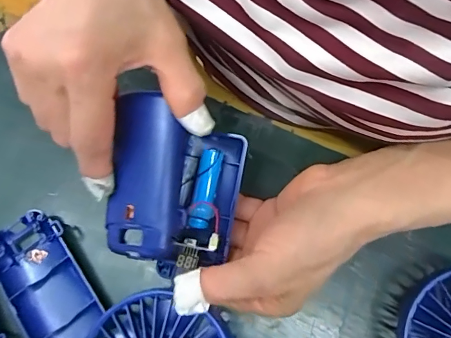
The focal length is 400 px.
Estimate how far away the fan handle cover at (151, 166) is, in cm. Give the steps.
Endpoints: (153, 92), (139, 259)
Physical size ≈ 9.3 cm
Apparent size = sqrt((153 - 139)^2 + (259 - 92)^2) = 168 px
Distance = focal length * physical size / apparent size = 400 * 9.3 / 168 = 22.1 cm
